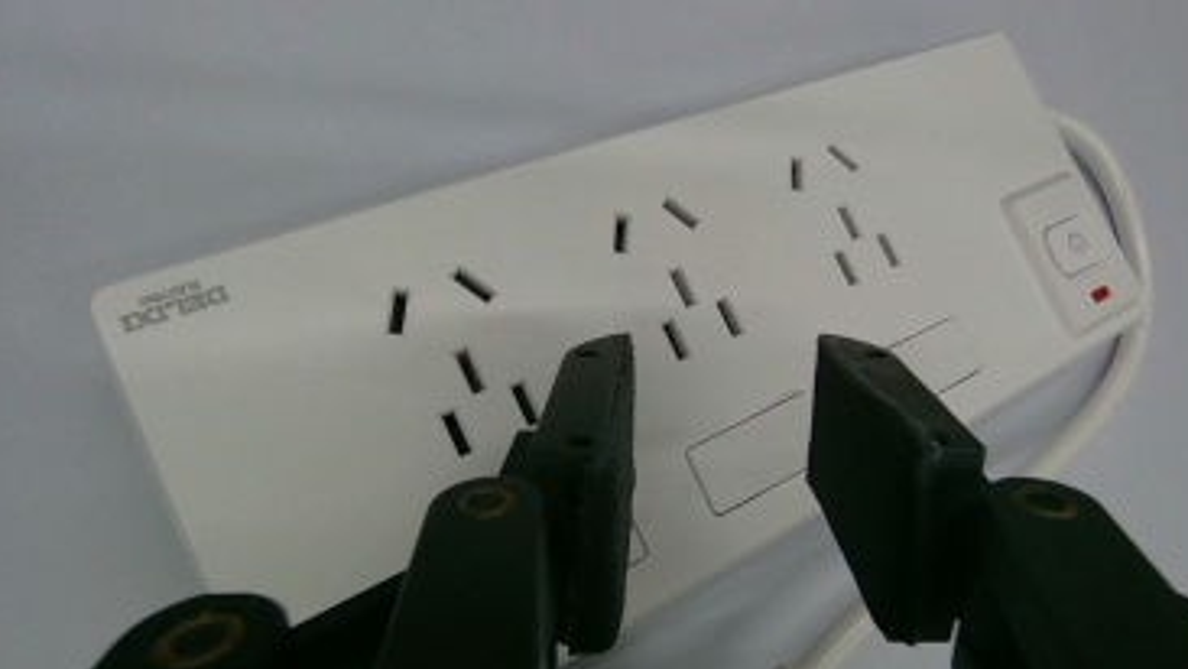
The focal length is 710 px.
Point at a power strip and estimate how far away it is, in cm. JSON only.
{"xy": [865, 206], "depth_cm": 15.7}
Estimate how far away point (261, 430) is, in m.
0.110
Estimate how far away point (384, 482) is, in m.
0.114
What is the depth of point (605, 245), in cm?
13.5
